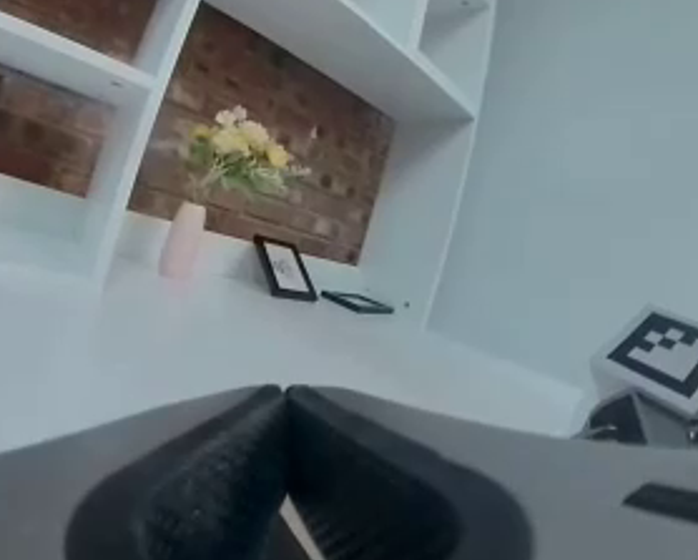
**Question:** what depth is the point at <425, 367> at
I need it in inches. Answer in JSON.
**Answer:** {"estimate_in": 22.8}

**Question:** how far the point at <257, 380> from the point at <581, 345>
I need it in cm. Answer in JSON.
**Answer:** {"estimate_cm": 89.6}

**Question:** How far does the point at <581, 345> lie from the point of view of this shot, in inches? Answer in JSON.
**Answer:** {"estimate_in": 36.8}

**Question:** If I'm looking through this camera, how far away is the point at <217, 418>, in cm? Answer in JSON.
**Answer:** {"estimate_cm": 9.0}

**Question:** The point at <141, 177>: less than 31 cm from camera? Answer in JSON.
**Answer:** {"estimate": false}

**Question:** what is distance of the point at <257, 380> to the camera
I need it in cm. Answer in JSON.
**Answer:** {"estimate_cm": 34.6}

